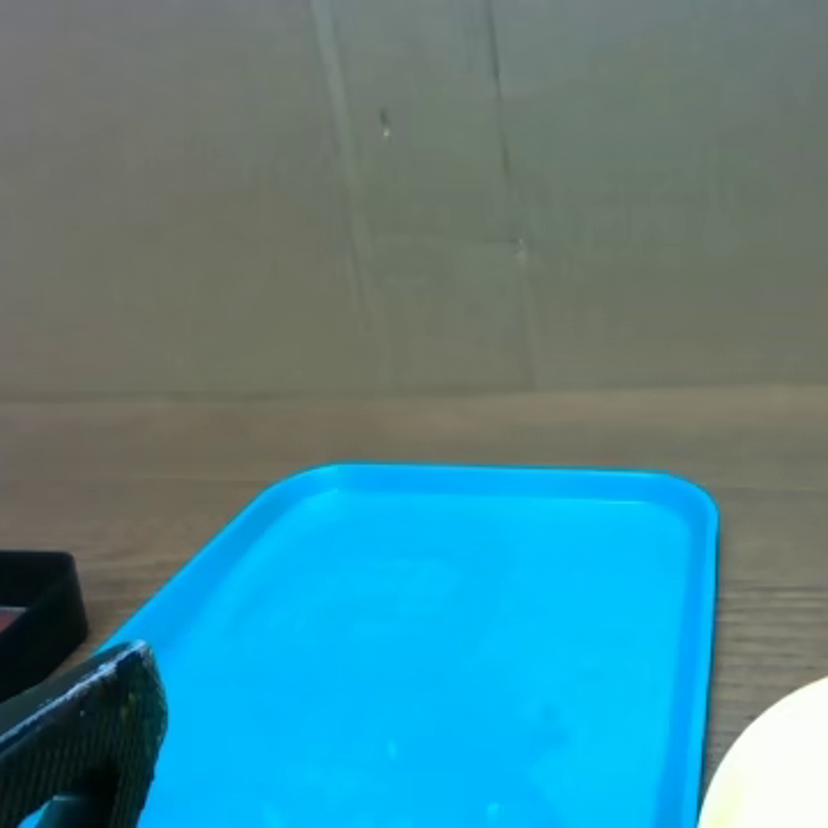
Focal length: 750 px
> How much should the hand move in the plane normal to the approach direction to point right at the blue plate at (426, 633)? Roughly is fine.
It's 0.05 metres to the left and 0.19 metres down.
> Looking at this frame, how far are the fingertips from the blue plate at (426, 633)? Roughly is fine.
Estimated at 0.29 metres.
